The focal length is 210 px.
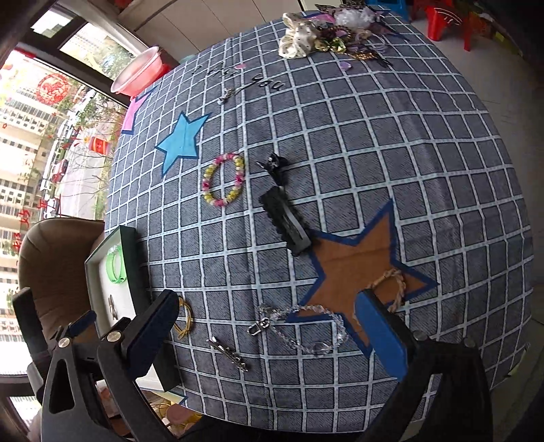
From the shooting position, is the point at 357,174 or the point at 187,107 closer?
the point at 357,174

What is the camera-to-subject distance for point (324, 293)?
20.2cm

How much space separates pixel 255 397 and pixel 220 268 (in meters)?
0.181

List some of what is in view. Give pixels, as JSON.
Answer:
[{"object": "crystal bracelet", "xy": [306, 327]}]

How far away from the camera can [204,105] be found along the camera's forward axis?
308mm

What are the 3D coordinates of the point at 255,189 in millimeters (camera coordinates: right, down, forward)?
(-13, -51, 244)

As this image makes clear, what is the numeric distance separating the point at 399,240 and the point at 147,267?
0.358 meters

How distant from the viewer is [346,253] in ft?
0.651

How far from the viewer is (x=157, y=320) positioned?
8.0 centimetres

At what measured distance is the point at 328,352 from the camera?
190mm

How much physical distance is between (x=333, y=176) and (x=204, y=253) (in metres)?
0.183

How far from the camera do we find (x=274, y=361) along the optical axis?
0.209 meters

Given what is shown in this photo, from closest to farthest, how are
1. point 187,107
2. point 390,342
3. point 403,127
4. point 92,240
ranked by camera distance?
point 390,342, point 403,127, point 187,107, point 92,240

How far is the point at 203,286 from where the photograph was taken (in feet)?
0.840

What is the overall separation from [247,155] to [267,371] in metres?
0.268

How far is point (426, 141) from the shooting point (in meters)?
0.173

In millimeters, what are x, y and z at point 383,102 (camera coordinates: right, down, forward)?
(149, -166, 197)

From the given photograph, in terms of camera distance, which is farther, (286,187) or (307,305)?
(286,187)
